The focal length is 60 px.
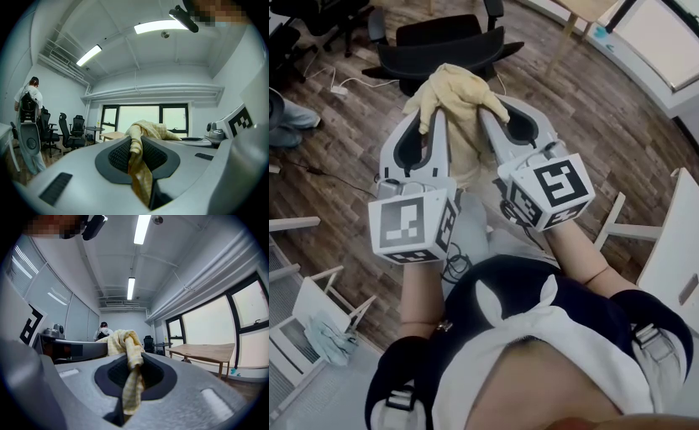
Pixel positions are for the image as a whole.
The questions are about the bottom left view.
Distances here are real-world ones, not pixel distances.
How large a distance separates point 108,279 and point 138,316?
2780 millimetres

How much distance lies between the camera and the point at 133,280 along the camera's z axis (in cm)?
193.5

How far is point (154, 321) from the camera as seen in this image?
4030 millimetres

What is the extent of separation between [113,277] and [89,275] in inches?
44.75

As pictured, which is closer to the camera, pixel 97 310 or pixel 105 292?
pixel 105 292

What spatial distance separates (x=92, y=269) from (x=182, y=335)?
4.359 metres

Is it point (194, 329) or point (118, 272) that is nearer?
point (194, 329)

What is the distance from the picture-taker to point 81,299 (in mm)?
1873

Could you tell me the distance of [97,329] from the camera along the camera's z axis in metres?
3.384

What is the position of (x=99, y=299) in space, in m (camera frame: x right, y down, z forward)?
(-2.303, -1.372, 3.605)

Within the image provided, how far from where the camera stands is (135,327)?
4044mm

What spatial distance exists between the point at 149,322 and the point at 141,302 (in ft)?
4.793

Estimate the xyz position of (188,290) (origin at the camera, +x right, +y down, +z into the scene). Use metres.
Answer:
(1.290, -0.744, 1.199)

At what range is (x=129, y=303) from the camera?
387.7 centimetres

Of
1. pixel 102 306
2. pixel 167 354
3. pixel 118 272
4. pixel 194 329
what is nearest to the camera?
pixel 194 329

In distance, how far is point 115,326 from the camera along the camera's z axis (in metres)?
3.880

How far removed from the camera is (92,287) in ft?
8.459
